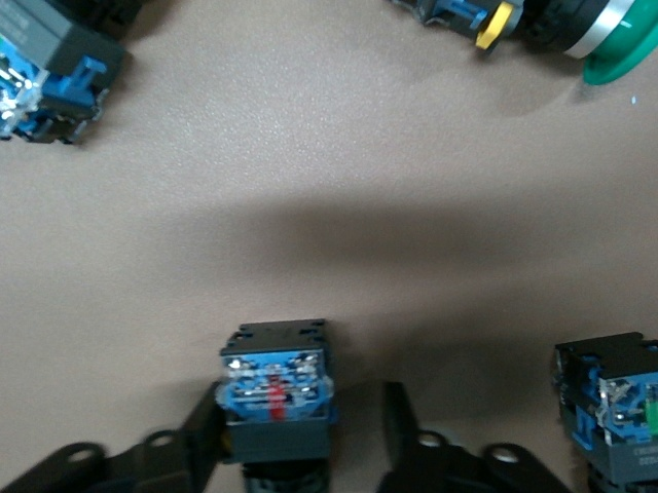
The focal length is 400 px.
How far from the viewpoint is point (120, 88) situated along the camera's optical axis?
137mm

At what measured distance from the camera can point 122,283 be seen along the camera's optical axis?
0.149 metres

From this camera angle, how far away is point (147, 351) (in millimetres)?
154

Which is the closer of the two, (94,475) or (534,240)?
(94,475)

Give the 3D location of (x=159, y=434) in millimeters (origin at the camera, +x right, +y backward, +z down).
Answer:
(-49, -113, 53)

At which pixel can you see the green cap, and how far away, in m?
(617, 63), 0.112 m

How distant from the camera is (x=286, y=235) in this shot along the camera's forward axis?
14.6 cm

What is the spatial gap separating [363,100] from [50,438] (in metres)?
0.180

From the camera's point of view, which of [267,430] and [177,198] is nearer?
[267,430]

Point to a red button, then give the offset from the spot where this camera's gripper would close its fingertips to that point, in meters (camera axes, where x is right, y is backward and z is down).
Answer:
(277, 395), offset (-0.007, 0.041, -0.017)

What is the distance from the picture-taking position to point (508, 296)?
0.151 m

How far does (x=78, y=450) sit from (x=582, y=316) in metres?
0.172

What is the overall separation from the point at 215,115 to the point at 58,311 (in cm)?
9.6

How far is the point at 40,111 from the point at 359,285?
0.116m

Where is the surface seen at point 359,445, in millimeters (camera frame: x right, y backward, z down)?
(11, -161, 79)

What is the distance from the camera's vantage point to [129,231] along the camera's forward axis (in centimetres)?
14.6

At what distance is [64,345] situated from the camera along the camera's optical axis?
15.3 centimetres

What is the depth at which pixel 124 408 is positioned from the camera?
6.21 inches

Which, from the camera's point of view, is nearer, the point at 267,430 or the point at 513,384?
the point at 267,430
